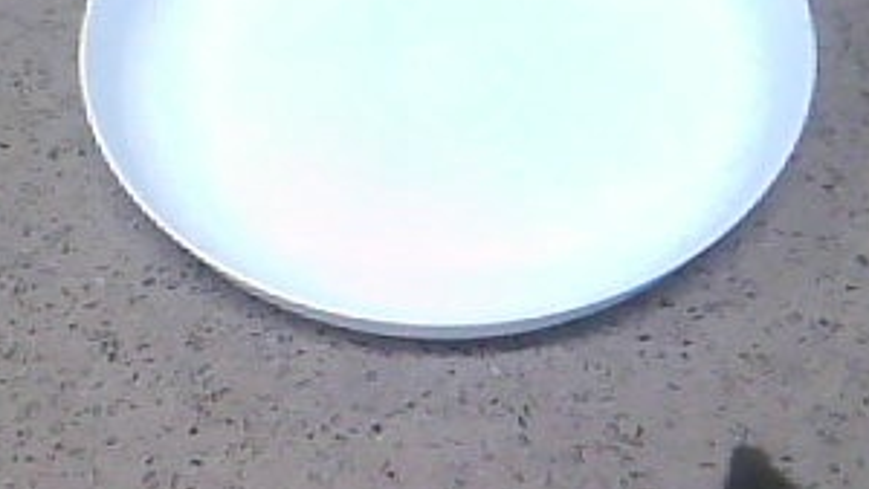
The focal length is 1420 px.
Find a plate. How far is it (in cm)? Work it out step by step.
Location: (444, 62)
Endpoints: (82, 66), (812, 66)
Size in the image = 812 − 82 = 730 px
Real size ≈ 18.1 cm
Depth = focal length × real size ÷ size in the image = 1420 × 18.1 ÷ 730 = 35.2 cm
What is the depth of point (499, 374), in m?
0.324
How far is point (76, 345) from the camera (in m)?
0.333
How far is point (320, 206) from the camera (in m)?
0.354
